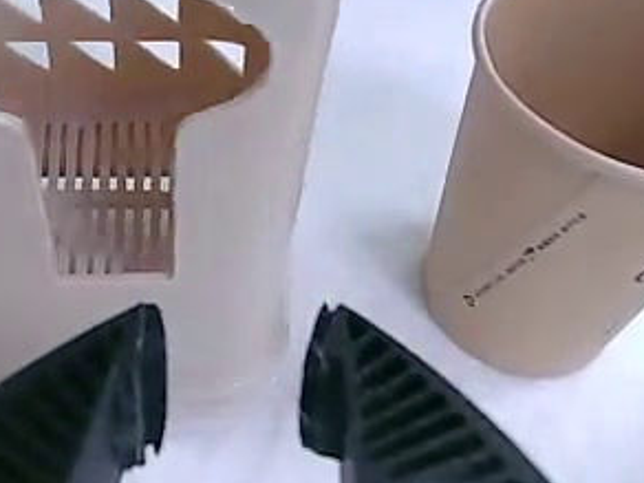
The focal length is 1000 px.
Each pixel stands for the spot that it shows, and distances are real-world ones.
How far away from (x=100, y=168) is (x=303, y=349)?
0.075m

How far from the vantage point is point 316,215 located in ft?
0.956

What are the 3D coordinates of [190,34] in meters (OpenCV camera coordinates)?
(-0.035, -0.056, 0.265)

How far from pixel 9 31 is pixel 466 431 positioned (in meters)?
0.190

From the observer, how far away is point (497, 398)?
0.267 meters

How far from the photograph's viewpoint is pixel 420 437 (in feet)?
0.359

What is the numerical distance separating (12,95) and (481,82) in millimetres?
131

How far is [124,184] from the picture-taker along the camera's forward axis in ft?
0.895

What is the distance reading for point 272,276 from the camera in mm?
208

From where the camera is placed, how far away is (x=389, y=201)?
0.300 meters

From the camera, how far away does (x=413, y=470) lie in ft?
0.340

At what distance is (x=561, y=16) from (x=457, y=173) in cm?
4.6

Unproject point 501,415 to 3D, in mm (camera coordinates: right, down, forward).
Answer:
(44, 43, 264)

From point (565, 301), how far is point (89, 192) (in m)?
0.125

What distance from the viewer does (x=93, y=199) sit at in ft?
0.881

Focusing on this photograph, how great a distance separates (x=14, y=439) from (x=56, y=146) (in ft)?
0.606

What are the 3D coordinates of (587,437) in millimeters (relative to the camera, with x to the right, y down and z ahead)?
(65, 48, 266)

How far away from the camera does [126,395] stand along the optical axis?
0.394 ft
